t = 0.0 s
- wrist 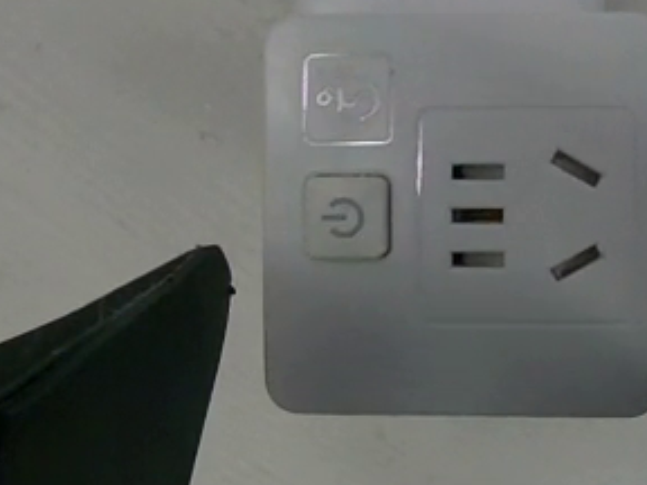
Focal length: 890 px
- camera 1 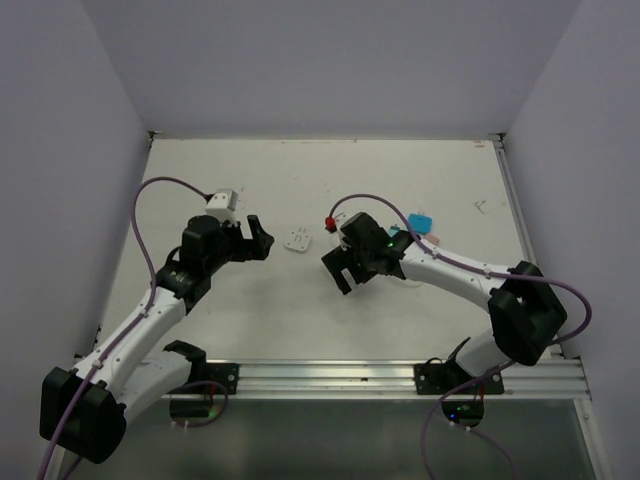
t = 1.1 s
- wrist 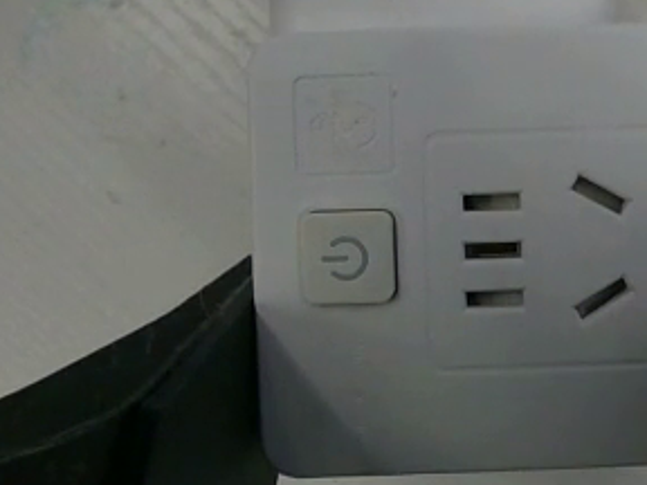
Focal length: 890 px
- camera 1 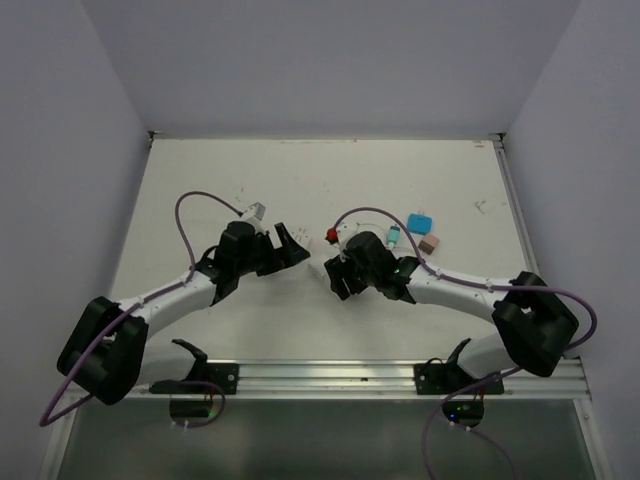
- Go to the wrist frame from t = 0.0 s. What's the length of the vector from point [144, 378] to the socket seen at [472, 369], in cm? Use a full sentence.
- In the real scene, point [144, 378] and the socket seen at [472, 369] are separated by 4.5 centimeters, point to point.
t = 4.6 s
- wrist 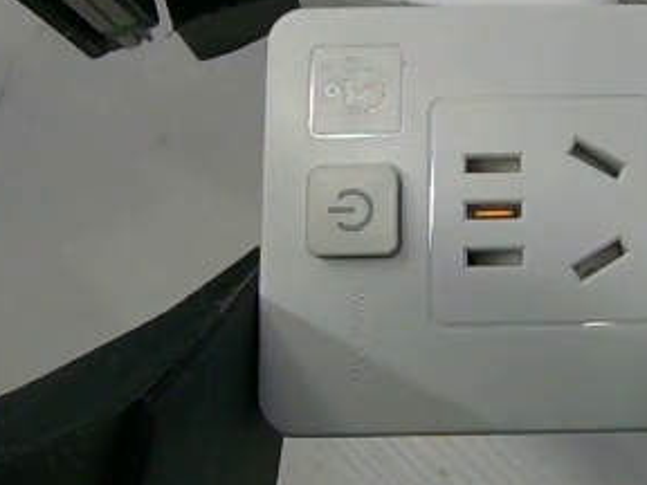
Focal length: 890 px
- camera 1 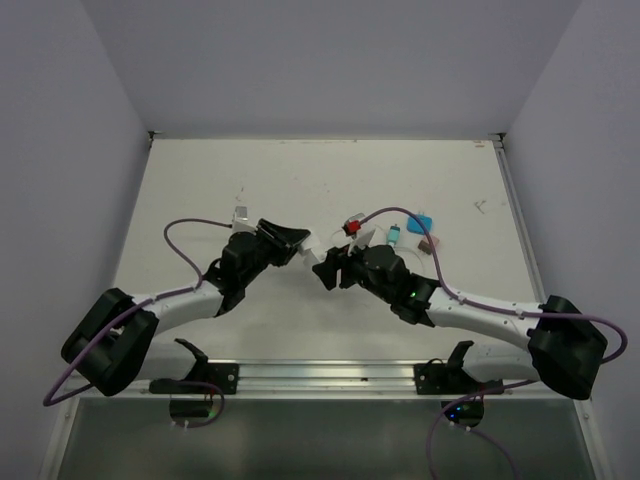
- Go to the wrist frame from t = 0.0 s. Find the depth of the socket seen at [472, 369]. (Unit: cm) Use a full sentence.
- The socket seen at [472, 369] is at a depth of 12.9 centimeters.
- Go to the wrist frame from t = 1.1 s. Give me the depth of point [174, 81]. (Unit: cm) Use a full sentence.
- From where the picture was taken, point [174, 81] is about 20.3 centimeters away.
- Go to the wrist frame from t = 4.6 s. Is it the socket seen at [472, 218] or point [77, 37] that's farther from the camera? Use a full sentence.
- Given the socket seen at [472, 218] and point [77, 37], the farther one from the lens is point [77, 37].
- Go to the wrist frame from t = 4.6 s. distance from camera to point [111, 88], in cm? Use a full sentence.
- The depth of point [111, 88] is 38.6 centimeters.
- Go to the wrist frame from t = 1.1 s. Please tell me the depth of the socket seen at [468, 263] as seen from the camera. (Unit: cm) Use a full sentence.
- The estimated depth of the socket seen at [468, 263] from the camera is 11.4 centimeters.
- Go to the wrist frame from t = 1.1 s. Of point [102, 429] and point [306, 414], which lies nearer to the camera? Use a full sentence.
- Looking at point [102, 429] and point [306, 414], the camera sits closer to point [102, 429].
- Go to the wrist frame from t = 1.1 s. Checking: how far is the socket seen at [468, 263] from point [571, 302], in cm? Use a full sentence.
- The actual distance between the socket seen at [468, 263] and point [571, 302] is close to 1.4 centimeters.
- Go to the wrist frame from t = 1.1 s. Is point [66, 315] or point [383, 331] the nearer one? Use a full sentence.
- Between point [66, 315] and point [383, 331], the one more in the foreground is point [383, 331].
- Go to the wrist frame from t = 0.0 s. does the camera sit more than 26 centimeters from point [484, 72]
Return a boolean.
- False
